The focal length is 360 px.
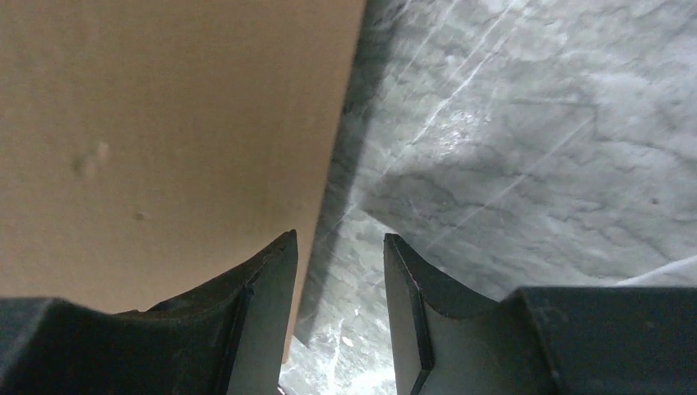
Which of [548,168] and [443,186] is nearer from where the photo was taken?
[548,168]

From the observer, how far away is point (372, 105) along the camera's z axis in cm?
14.1

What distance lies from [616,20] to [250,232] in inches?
5.61

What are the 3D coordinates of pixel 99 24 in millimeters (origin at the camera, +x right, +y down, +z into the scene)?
(-59, -40, 82)

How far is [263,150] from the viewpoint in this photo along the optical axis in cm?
13.8

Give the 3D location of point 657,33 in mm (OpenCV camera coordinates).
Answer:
(68, -36, 79)

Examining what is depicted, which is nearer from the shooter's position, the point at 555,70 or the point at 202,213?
the point at 555,70

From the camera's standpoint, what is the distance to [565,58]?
0.303 feet

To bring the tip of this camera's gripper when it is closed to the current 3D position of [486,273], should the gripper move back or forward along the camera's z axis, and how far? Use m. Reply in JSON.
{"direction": "back", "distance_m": 0.018}

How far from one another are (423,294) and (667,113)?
71mm

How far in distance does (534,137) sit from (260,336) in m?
0.095

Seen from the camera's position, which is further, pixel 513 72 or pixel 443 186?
pixel 443 186

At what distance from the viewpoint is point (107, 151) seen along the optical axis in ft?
0.326

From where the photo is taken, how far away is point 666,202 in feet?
0.289

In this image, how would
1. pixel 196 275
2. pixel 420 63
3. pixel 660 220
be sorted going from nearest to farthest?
pixel 660 220, pixel 420 63, pixel 196 275

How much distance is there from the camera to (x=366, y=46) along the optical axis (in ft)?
0.441

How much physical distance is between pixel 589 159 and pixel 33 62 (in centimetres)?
13.8

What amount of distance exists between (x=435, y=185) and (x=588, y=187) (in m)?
0.049

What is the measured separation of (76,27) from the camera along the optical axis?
0.079 meters

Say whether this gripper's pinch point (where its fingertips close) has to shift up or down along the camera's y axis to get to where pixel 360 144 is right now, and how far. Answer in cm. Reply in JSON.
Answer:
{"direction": "up", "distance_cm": 4.1}

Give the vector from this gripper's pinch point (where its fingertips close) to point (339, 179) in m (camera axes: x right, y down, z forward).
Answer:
(-0.002, -0.026, 0.020)

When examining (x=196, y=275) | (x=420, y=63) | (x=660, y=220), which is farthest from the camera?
(x=196, y=275)

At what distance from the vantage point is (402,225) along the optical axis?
15.1 centimetres

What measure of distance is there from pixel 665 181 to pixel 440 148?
0.205ft

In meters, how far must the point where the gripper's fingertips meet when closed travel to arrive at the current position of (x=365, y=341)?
0.080

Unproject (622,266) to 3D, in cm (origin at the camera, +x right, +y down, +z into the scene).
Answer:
(7.5, 2.0, 9.9)

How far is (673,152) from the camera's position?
8.4 centimetres
